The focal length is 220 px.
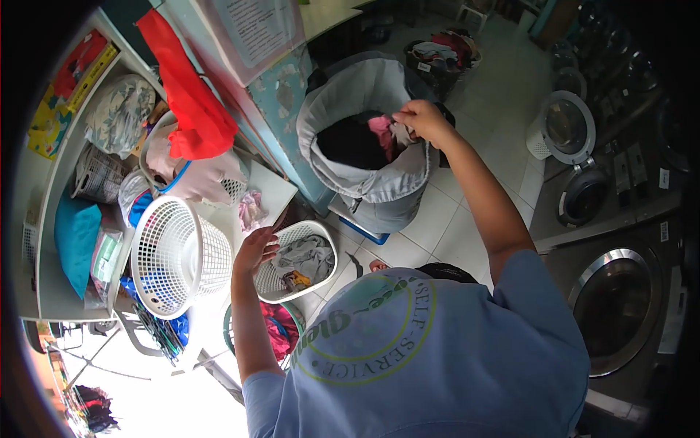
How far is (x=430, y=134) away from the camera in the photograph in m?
0.327

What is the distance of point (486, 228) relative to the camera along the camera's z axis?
12.97 inches

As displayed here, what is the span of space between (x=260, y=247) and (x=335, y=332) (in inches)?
11.55

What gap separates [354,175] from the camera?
1.332 ft

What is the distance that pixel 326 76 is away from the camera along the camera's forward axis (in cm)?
40.6

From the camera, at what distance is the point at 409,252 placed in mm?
1359

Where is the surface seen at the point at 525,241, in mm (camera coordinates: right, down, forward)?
(292, 7, 298)

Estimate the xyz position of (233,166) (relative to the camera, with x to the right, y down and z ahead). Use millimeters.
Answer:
(-455, -265, 729)

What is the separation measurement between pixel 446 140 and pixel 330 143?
0.581 m

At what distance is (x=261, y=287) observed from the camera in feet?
3.476

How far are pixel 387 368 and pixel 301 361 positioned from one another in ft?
0.354

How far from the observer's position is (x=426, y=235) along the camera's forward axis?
1391mm

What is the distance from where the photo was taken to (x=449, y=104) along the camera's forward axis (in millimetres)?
1654

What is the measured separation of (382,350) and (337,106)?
46.4 cm

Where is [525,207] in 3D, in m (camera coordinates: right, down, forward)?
(1.370, -0.236, 1.395)

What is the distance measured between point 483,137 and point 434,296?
1894 millimetres

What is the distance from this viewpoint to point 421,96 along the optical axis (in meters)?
0.440
